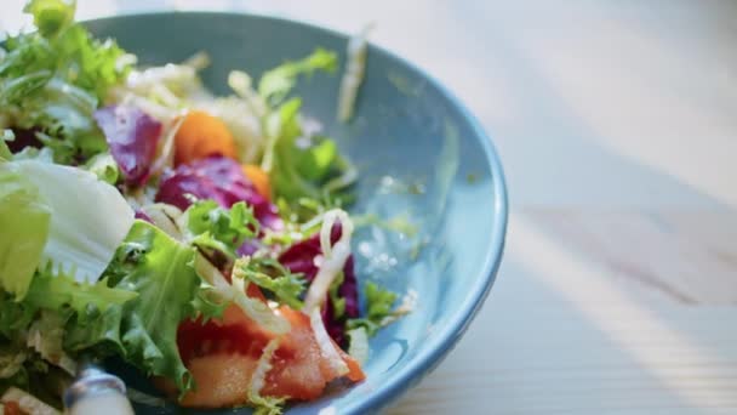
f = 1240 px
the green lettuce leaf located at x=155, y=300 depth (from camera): 15 in
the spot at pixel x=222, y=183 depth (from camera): 18 in
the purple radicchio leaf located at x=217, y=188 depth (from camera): 18 in
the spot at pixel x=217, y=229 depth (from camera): 17 in
